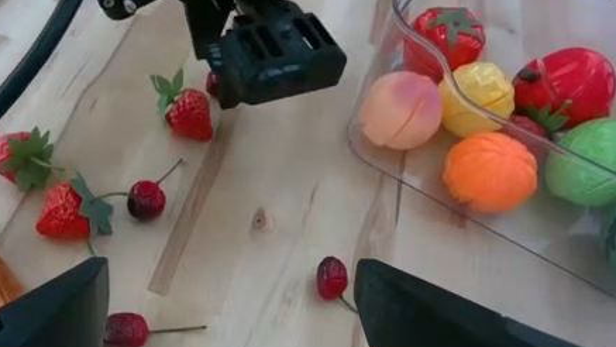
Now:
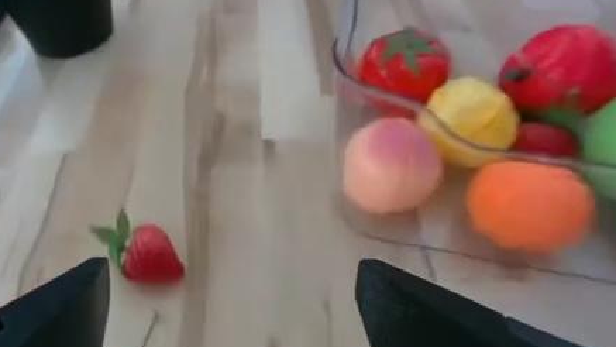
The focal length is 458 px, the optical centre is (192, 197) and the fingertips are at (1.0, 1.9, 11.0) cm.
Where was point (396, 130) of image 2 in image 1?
[417, 86]
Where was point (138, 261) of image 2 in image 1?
[182, 113]
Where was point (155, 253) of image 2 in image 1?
[195, 112]
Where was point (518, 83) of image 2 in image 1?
[527, 84]
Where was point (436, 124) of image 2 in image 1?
[450, 91]
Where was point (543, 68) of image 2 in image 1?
[551, 77]
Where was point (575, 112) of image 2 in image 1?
[559, 119]
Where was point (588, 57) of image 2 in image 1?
[588, 79]
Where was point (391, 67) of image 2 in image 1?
[435, 32]
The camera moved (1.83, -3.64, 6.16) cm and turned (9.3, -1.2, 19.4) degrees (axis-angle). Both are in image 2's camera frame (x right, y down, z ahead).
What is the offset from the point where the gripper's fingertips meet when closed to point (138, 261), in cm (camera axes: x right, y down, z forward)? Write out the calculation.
Match in image 1: (182, 113)
Lens distortion: small
Corrected for the turn = (182, 113) rotated by (-9.3, 1.2, -19.4) degrees = (177, 193)
Disparity in y = 193 − 261 = -68 px
Pixels from centre = 193 − 197 = -4 px
Depth = (focal length × move down − pixels from centre × move ahead) / disparity = (458 × (-3.64) − (-4) × 6.16) / (-68) = (-1667.12 − (-24.64)) / (-68) = -1642.48 / (-68) = 24.2 cm
Right of the camera = (x − centre x) × depth / focal length = (138 − 192) × 24.2 / 458 = -2.9 cm
Down from the camera = (y − centre y) × depth / focal length = (261 − 197) × 24.2 / 458 = 3.4 cm
From the fingertips = (right, down, depth) − fingertips = (-2.9, 3.4, 24.2) − (1.0, 1.9, 11.0) = (-3.9, 1.5, 13.2) cm
Between the fingers? no
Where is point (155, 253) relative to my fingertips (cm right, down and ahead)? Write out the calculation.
Match in image 1: (195, 112)
Lens distortion: small
Corrected for the turn = (195, 112) rotated by (-9.3, 1.2, -19.4) degrees = (189, 188)
Disparity in y = 188 − 253 = -65 px
Pixels from centre = 188 − 197 = -9 px
Depth = (focal length × move down − pixels from centre × move ahead) / disparity = (458 × (-3.64) − (-9) × 6.16) / (-65) = (-1667.12 − (-55.44)) / (-65) = -1611.68 / (-65) = 24.8 cm
Right of the camera = (x − centre x) × depth / focal length = (155 − 192) × 24.8 / 458 = -2.0 cm
Down from the camera = (y − centre y) × depth / focal length = (253 − 197) × 24.8 / 458 = 3.0 cm
From the fingertips = (right, down, depth) − fingertips = (-2.0, 3.0, 24.8) − (1.0, 1.9, 11.0) = (-3.0, 1.1, 13.8) cm
Between the fingers? no
